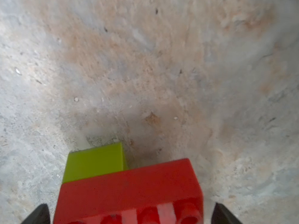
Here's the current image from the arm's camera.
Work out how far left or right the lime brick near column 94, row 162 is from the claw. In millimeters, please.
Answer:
left by 19 mm
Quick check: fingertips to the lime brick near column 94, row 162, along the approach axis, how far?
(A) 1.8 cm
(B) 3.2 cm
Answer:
(A)
